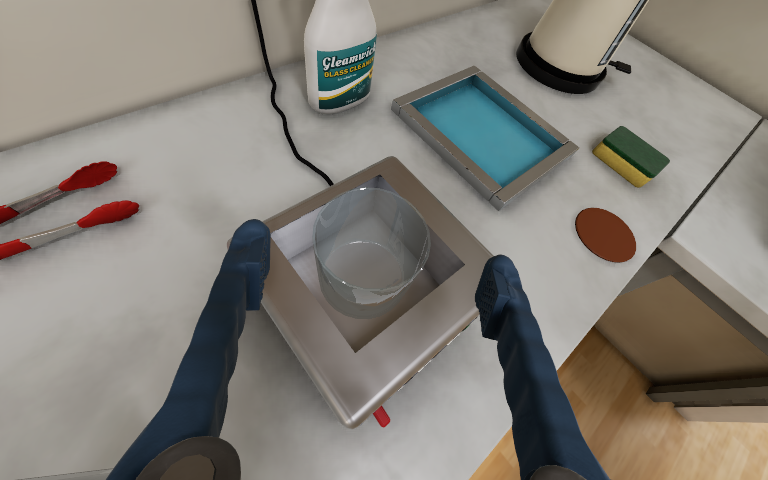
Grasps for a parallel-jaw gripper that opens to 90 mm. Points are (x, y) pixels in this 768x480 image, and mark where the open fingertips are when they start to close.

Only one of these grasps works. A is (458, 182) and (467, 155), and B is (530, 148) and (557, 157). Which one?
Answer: A

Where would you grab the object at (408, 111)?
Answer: [[546, 153], [573, 162]]

